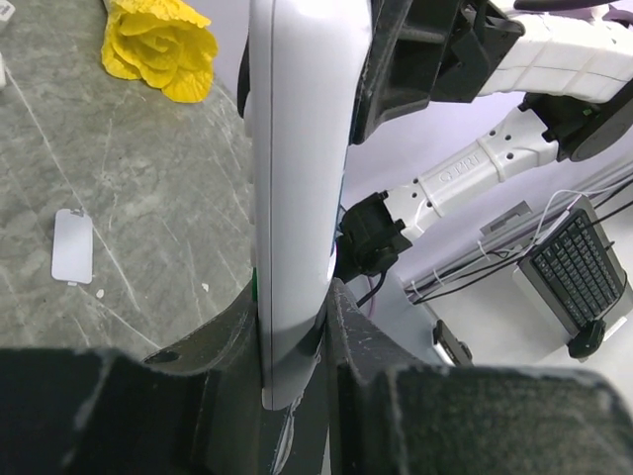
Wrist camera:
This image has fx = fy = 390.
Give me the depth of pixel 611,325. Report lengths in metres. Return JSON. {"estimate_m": 0.878}
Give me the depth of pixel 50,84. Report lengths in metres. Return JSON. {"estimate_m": 0.369}
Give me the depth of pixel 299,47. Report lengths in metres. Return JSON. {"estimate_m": 0.069}
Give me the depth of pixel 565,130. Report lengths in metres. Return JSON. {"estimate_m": 0.400}
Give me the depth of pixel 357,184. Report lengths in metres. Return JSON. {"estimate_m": 0.806}
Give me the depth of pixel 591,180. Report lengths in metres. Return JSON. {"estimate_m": 0.714}
